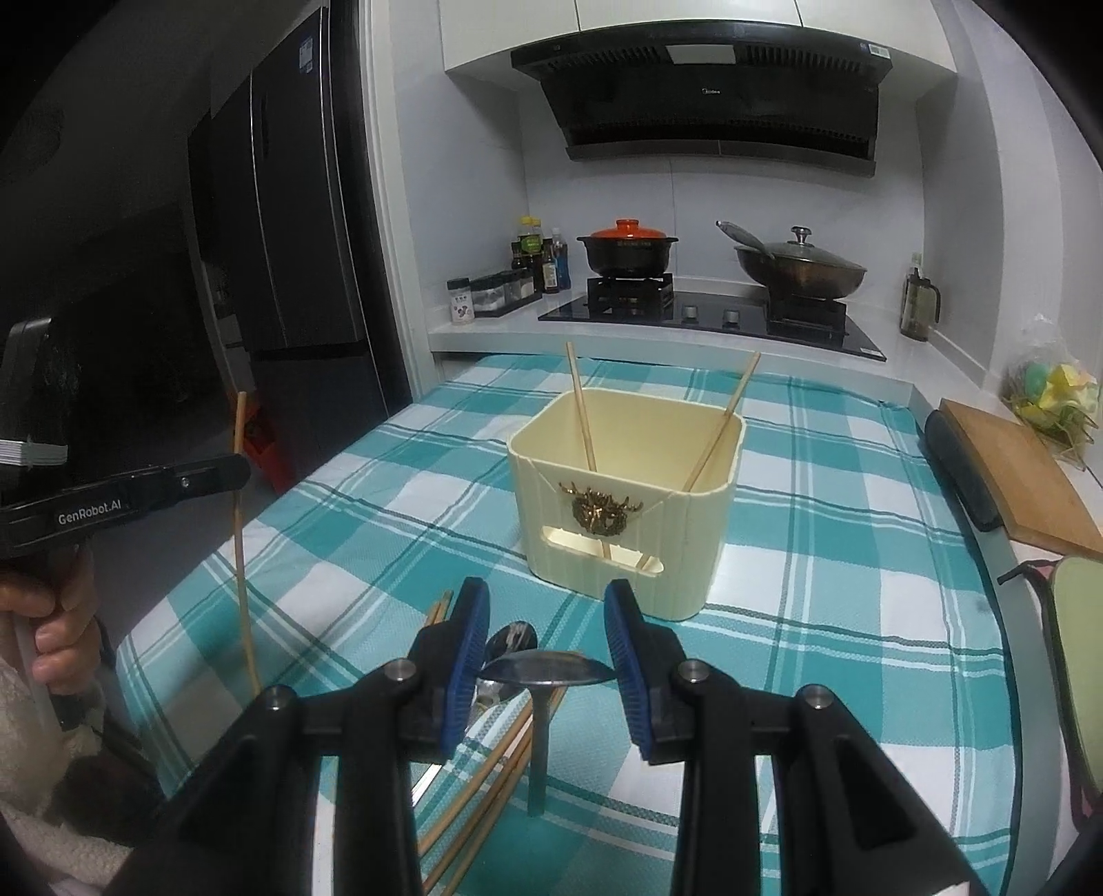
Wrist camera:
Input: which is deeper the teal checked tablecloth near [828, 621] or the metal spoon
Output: teal checked tablecloth
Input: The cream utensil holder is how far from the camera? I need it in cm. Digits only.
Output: 25.6
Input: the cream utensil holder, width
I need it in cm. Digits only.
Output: 15.5
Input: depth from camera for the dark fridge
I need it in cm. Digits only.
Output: 83.5
